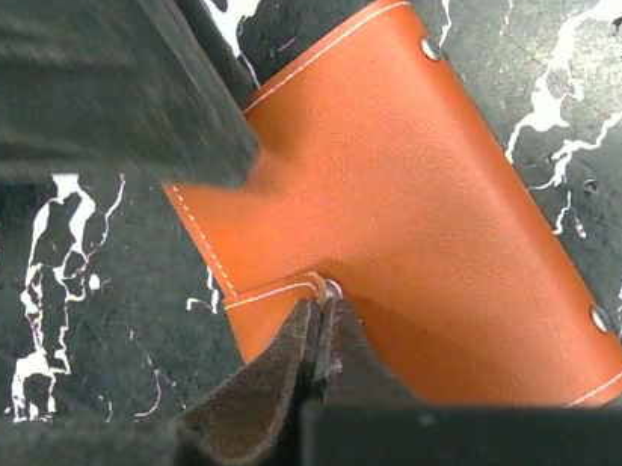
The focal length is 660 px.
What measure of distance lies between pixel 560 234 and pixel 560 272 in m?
0.014

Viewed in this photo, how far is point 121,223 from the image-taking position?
0.202m

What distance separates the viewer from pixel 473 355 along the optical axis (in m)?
0.146

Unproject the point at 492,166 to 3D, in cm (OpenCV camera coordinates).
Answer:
(4.1, -1.5, 14.5)

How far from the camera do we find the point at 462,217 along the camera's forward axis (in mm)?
146

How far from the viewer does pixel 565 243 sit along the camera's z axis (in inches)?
6.00

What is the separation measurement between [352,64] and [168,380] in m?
0.111

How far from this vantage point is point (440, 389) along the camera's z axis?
150mm

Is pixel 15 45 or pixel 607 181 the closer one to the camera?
pixel 15 45

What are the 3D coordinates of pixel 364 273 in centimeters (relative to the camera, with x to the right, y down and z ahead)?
(1.3, 1.0, 15.6)

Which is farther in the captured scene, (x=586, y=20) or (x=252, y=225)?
(x=252, y=225)

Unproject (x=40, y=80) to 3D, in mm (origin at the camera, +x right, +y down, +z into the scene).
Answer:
(-46, -26, 115)

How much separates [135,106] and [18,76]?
0.019 metres

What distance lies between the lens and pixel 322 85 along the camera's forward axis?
6.06 inches

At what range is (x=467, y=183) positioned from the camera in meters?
0.145

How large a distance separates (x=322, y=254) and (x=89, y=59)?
0.071 meters

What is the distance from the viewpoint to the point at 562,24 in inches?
5.81

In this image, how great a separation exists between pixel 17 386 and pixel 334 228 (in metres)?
0.135

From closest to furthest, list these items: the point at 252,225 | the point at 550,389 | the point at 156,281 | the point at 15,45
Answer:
the point at 15,45 < the point at 550,389 < the point at 252,225 < the point at 156,281

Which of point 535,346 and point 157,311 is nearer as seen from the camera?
point 535,346

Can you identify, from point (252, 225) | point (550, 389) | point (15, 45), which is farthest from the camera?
point (252, 225)

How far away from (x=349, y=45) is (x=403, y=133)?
0.024 meters

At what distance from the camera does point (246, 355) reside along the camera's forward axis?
0.173 m
